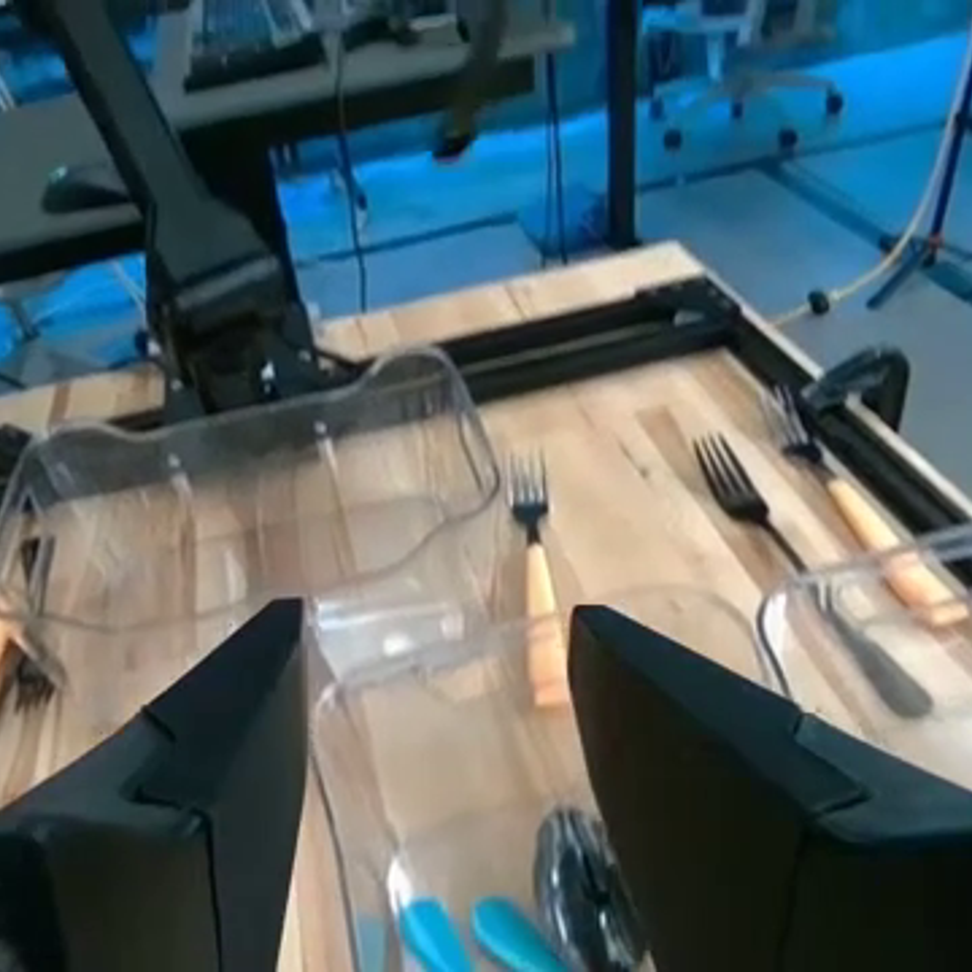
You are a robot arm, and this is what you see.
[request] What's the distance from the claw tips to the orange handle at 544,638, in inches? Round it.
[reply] Estimated at 15in.
